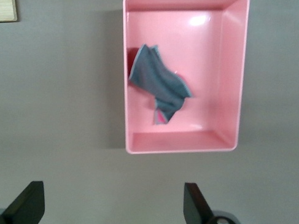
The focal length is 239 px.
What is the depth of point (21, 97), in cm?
57.8
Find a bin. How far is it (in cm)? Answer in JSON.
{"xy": [180, 144], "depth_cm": 54.6}
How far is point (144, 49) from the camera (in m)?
0.545
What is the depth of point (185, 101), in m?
0.602
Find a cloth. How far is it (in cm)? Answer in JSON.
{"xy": [158, 82], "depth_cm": 56.1}
